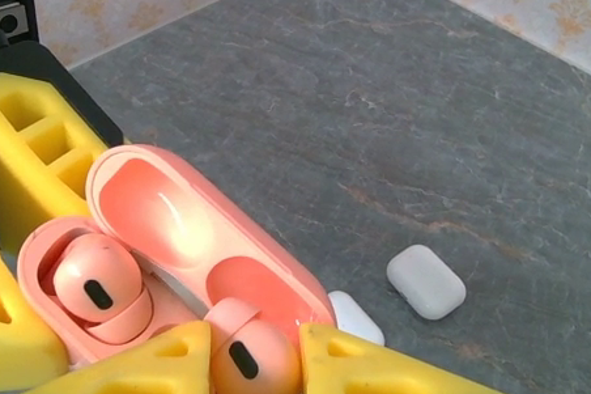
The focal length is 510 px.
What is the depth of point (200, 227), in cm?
10.0
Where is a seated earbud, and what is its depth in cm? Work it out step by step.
Position in the image: (100, 284)
Edges: (65, 249), (144, 328)
Span in the image = sqrt((144 - 65)^2 + (328 - 249)^2) = 112 px
Physical span ≈ 2.1 cm
Distance = focal length * physical span / span in the image = 510 * 2.1 / 112 = 9.6 cm
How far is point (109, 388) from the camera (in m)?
0.07
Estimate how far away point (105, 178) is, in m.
0.10
